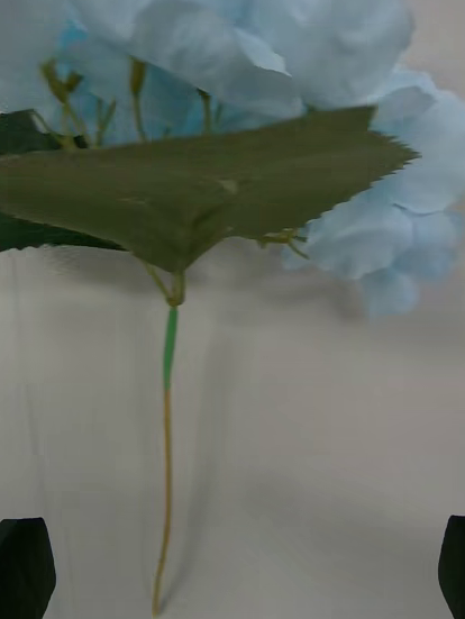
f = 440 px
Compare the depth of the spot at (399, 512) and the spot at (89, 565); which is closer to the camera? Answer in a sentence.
That's the spot at (399, 512).
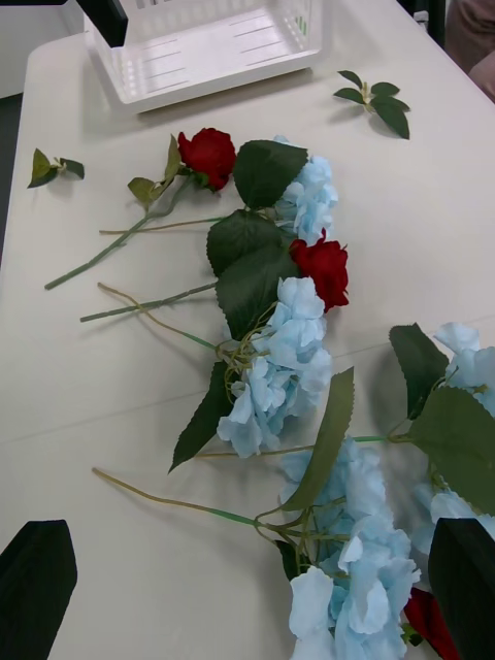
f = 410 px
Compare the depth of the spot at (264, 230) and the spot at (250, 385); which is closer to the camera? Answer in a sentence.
That's the spot at (250, 385).
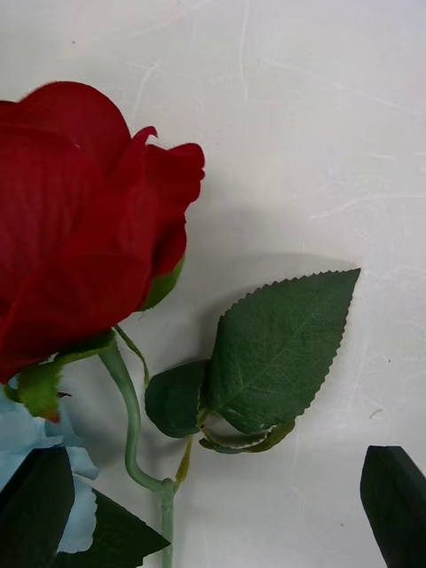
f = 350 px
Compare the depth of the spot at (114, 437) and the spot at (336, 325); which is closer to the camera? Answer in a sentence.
That's the spot at (336, 325).
